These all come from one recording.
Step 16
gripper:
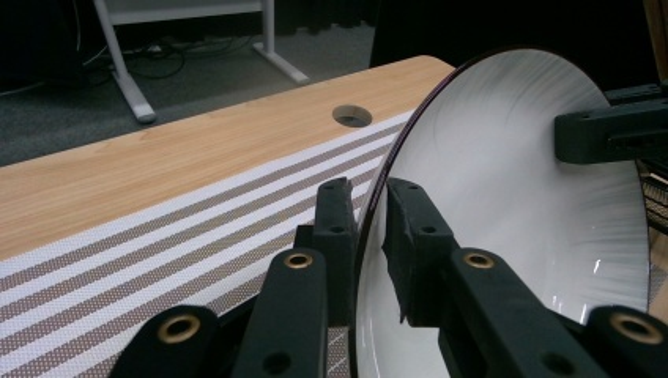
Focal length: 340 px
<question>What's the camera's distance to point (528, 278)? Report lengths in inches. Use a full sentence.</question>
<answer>The depth of point (528, 278) is 6.6 inches.</answer>
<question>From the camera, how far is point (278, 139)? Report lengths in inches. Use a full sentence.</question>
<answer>Relative to the camera, point (278, 139) sits at a depth of 14.4 inches.</answer>
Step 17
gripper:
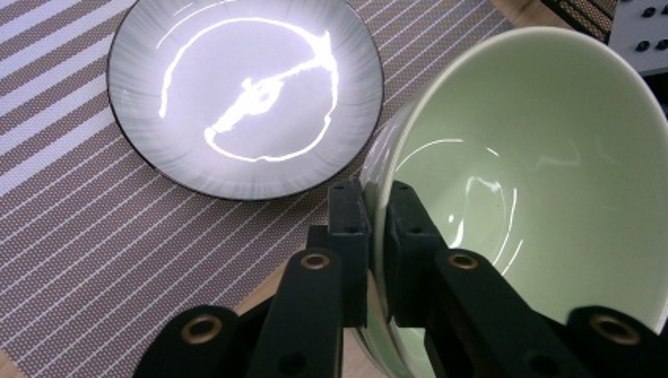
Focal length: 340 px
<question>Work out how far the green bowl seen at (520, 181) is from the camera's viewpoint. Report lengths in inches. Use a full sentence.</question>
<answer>The green bowl seen at (520, 181) is at a depth of 7.2 inches.</answer>
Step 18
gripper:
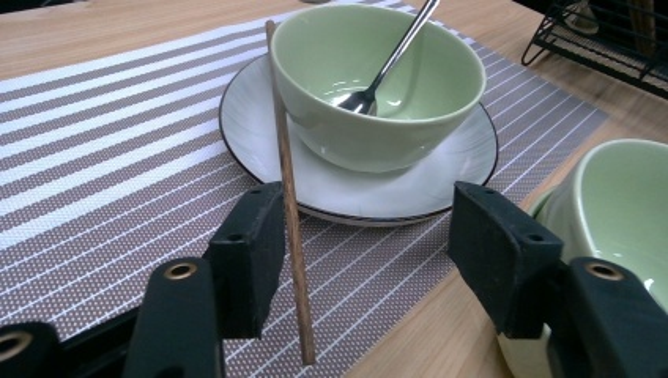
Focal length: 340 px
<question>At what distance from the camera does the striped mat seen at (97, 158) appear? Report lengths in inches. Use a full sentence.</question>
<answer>From the lens, the striped mat seen at (97, 158) is about 8.4 inches away.</answer>
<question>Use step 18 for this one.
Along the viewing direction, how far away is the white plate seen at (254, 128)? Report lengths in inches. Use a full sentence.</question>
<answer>The camera's distance to the white plate seen at (254, 128) comes out to 9.1 inches.</answer>
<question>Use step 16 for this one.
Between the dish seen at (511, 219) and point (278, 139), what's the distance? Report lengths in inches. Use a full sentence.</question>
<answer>The straight-line distance between the dish seen at (511, 219) and point (278, 139) is 10.2 inches.</answer>
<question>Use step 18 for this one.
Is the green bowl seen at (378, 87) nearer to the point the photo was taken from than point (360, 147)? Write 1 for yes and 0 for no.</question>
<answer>0</answer>
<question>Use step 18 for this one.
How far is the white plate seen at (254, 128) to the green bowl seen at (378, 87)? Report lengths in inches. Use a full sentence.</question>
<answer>In the real scene, the white plate seen at (254, 128) and the green bowl seen at (378, 87) are separated by 3.7 inches, point to point.</answer>
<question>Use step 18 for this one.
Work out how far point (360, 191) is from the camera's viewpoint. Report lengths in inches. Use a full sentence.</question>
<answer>Looking through the camera, point (360, 191) is about 8.4 inches away.</answer>
